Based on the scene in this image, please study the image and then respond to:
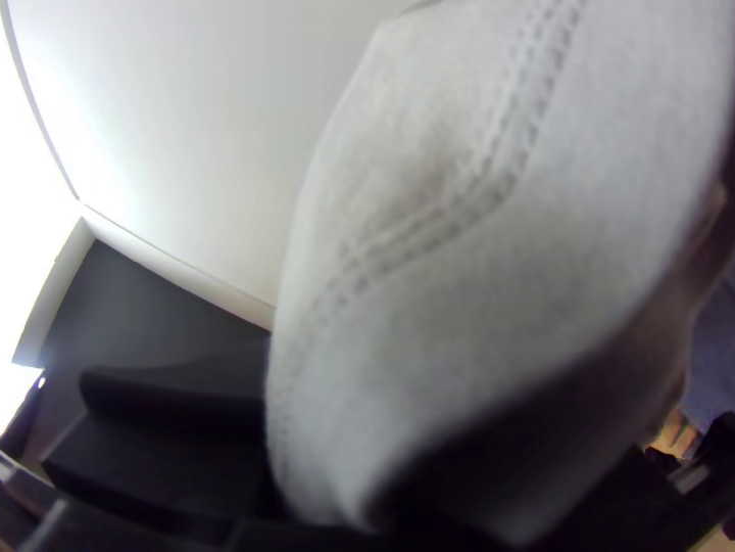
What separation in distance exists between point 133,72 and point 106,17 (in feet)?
0.393

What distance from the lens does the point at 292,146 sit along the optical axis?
0.514 m

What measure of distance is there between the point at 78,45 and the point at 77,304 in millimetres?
1650

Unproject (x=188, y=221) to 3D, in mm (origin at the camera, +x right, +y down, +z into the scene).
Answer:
(-511, -146, 900)

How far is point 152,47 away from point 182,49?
6.6 centimetres

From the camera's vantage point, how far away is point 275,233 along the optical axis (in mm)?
801

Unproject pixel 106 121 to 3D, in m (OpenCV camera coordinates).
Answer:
(-0.593, -0.333, 0.573)

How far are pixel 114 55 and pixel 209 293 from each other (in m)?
1.271

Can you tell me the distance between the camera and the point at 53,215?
1.212 meters

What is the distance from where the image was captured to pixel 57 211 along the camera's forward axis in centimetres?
120.5

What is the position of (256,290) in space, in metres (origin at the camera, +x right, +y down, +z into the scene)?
(-0.408, 0.060, 1.257)

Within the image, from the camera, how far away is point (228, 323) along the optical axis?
178.6cm

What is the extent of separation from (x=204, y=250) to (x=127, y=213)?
0.343m

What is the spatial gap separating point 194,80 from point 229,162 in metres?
0.193

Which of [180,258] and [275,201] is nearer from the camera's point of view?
[275,201]

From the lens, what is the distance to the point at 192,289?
5.234ft

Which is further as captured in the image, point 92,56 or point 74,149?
point 74,149

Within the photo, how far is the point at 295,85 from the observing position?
39.8cm

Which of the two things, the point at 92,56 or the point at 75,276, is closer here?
the point at 92,56

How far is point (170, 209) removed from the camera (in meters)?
0.870

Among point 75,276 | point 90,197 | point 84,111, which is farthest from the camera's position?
point 75,276

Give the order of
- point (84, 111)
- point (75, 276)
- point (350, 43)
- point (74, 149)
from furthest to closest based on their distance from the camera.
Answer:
point (75, 276) → point (74, 149) → point (84, 111) → point (350, 43)

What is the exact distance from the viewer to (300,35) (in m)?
0.326
